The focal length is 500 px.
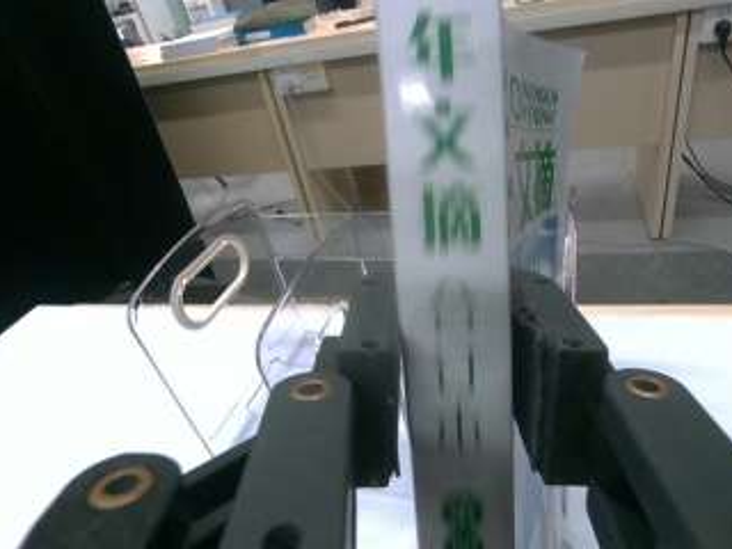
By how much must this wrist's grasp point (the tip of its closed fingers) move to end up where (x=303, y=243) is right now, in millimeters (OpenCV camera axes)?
(-67, -31, 285)

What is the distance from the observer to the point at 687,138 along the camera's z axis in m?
1.331

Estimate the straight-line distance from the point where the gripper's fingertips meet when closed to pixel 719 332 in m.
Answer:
0.346

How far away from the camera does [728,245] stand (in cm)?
141.6

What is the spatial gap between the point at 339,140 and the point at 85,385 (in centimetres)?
132.2

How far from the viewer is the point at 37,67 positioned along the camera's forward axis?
130.9cm

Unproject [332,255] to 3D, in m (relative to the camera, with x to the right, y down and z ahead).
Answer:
(-0.025, -0.015, 0.396)

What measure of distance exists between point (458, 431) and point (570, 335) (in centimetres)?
2.5

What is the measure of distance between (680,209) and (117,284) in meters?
1.949

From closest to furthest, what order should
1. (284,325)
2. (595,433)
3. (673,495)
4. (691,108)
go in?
1. (673,495)
2. (595,433)
3. (284,325)
4. (691,108)

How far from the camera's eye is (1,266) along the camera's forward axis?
1.394m

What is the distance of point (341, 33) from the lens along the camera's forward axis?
4.767 feet

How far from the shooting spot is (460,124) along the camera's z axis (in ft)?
0.241

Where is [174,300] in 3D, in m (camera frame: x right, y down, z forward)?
(-0.120, 0.017, 0.325)

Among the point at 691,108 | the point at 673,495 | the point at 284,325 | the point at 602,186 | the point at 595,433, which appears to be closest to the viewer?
the point at 673,495

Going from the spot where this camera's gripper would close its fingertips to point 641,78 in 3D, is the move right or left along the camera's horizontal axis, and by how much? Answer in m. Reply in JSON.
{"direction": "right", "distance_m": 0.727}

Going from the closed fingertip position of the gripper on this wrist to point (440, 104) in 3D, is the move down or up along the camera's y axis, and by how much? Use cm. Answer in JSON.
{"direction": "up", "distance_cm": 3.2}

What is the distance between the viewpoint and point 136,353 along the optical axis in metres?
0.496

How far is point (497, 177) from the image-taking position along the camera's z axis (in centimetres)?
7.5

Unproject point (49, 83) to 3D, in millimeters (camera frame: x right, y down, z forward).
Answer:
(-802, -486, 1328)

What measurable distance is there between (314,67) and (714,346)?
142.6cm

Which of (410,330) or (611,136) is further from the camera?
(611,136)

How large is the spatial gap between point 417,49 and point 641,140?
1.573 m

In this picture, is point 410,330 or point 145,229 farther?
point 145,229

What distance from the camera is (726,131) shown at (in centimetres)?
128.8

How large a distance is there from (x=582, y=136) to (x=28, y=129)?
5.107 ft
